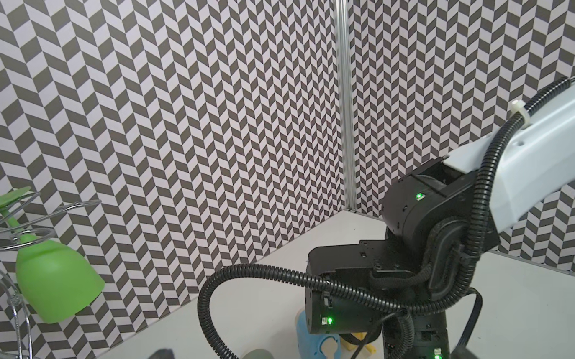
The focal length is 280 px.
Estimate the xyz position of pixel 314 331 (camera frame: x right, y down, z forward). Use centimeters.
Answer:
(2.4, 12.2, 23.3)

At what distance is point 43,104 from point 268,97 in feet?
1.476

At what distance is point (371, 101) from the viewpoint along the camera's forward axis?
0.873 metres

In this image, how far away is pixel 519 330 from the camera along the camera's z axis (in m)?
0.458

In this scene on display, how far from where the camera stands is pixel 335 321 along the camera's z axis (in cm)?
22.9

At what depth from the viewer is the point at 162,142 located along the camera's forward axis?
1.923 ft

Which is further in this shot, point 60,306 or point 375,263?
point 60,306

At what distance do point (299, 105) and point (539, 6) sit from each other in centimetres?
53.5

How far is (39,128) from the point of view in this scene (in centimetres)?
45.8

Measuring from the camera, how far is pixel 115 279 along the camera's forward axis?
572mm

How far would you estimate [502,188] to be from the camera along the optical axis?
0.194m

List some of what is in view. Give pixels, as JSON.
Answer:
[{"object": "ribbed black hose", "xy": [262, 269]}]

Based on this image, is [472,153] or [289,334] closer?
[472,153]

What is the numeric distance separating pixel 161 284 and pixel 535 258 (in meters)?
0.871

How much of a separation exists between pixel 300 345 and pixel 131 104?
0.507 meters

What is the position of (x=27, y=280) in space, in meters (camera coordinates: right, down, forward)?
(-0.350, 0.129, 0.385)

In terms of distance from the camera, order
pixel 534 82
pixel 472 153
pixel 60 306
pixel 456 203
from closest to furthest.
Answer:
pixel 456 203
pixel 472 153
pixel 60 306
pixel 534 82

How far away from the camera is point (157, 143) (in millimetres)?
581
